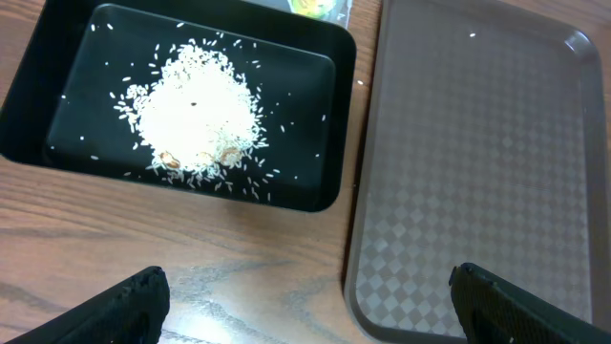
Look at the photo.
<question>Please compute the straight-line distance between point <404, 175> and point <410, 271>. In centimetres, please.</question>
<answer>Just about 9.8cm.</answer>
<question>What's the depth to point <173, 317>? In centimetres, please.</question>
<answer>Its depth is about 26.5cm.</answer>
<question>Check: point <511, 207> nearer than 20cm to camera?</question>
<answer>no</answer>
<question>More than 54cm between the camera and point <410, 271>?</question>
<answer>no</answer>
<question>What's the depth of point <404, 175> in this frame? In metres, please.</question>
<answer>Around 0.327m.</answer>
